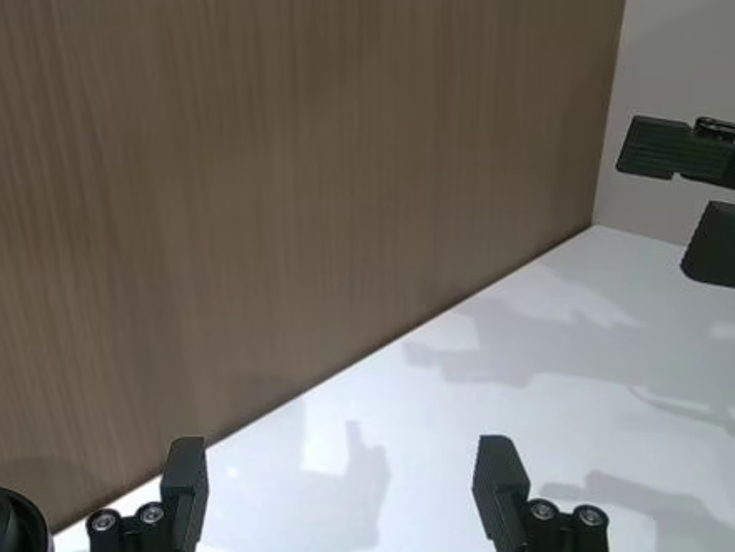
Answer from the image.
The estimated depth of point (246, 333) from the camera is 42.7 cm.
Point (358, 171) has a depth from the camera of 45.9 cm.
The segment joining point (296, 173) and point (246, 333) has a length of 10.8 cm.
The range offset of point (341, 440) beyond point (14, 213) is 14.1 cm.
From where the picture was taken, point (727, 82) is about 60.8 cm away.
